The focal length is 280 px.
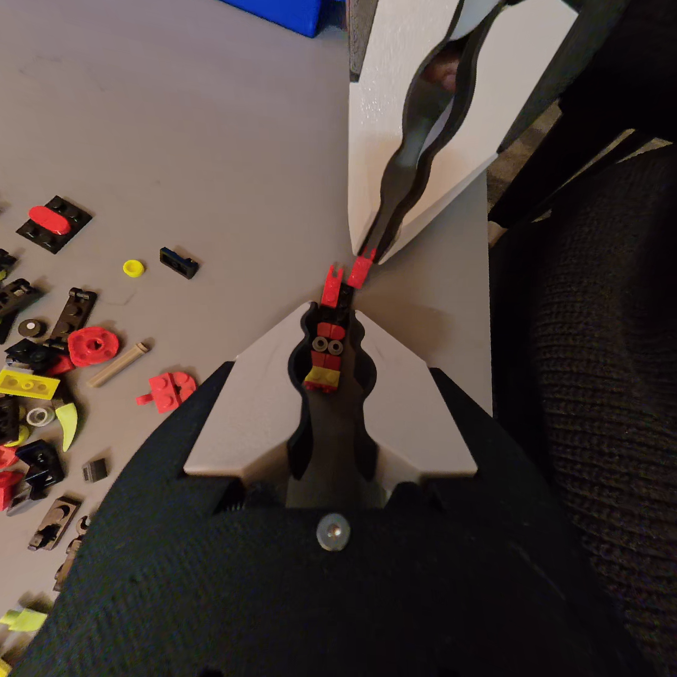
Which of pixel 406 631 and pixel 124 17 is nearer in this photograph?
pixel 406 631

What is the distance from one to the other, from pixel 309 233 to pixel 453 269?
95 mm

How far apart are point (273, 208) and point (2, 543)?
18.2cm

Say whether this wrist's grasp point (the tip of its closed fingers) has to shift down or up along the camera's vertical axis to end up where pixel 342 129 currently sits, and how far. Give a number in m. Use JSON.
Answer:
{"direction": "up", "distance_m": 0.123}

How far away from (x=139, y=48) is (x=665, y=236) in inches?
12.06

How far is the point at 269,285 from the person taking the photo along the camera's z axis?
15.2 cm

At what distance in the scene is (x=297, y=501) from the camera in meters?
0.132

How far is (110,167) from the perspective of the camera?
145mm

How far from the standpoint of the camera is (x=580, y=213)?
0.173m

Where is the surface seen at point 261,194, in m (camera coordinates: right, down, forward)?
(-0.044, -0.082, 0.162)

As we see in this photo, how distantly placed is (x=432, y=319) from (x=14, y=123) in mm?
235

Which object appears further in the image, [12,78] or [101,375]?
[12,78]

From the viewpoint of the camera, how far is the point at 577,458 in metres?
0.126

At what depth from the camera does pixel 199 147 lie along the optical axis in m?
0.159

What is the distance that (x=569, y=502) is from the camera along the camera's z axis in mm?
124

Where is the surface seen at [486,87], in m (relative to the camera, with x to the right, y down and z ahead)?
(0.053, -0.090, 0.102)

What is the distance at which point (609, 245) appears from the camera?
0.513 feet

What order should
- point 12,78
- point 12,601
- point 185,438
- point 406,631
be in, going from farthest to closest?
point 12,78, point 12,601, point 185,438, point 406,631

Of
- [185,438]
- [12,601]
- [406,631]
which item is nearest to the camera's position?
[406,631]

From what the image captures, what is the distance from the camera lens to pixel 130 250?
5.44 inches

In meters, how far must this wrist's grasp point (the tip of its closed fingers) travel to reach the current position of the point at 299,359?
0.057

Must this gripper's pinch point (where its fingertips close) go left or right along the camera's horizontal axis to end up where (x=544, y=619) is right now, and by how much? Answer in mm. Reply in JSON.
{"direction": "right", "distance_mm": 30}

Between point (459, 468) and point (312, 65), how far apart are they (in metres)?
0.253

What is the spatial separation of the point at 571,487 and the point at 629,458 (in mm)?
25

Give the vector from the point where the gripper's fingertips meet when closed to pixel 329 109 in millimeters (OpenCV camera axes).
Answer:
(-6, -136, 34)

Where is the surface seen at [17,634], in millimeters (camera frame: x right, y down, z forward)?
(-113, 104, 100)
